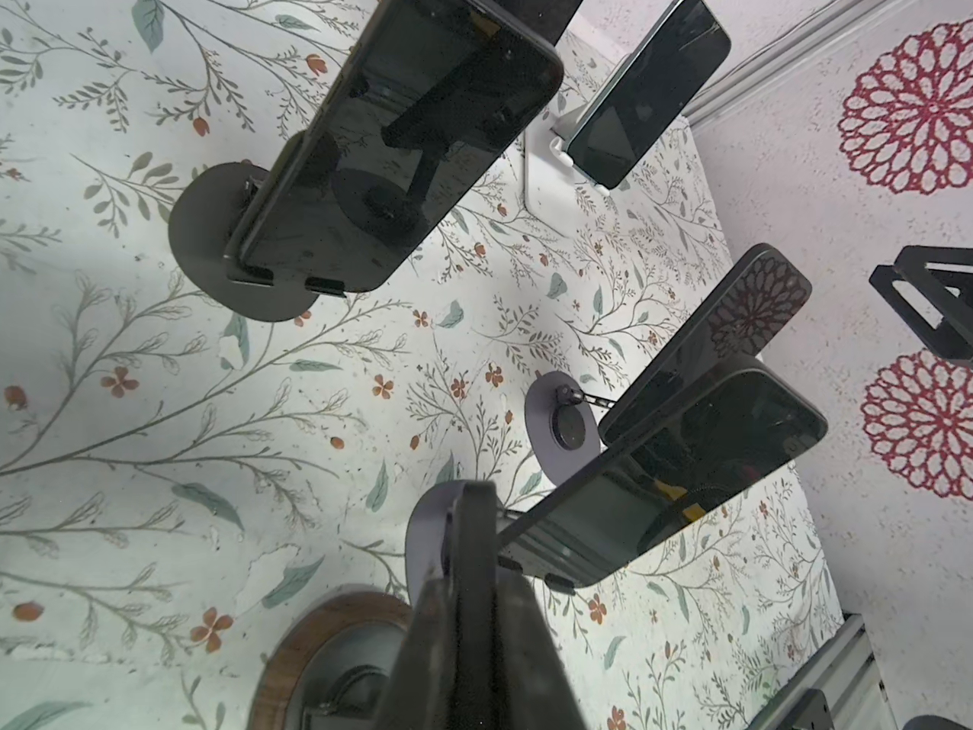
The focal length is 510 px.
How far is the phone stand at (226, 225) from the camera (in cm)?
25.5
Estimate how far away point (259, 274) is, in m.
0.232
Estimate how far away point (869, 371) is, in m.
0.693
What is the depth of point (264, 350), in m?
0.262
